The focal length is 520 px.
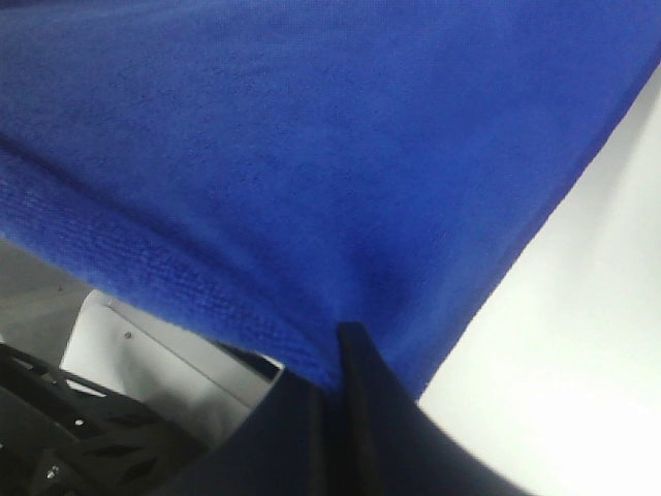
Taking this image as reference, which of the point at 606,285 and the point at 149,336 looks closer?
the point at 606,285

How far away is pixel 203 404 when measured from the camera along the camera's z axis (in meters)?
0.63

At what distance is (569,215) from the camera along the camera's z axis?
0.31 meters

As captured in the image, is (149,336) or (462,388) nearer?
(462,388)

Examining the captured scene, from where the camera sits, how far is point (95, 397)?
58.0cm

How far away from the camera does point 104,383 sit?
2.220 ft

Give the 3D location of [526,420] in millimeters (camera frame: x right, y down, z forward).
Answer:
(125, 121, 333)

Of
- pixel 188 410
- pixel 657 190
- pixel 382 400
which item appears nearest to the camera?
pixel 382 400

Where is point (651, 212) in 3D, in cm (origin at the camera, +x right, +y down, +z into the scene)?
(18.4, -1.0, 29.9)

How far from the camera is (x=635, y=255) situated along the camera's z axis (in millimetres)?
304

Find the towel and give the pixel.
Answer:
[311, 155]

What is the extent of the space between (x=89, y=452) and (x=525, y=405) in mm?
378

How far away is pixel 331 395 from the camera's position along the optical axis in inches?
3.63

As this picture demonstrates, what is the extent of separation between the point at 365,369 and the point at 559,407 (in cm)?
28.2

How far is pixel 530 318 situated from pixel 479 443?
0.09 meters

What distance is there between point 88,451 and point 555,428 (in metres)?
0.39

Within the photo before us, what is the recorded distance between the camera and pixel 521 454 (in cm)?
33.6

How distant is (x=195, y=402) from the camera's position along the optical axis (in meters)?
0.63
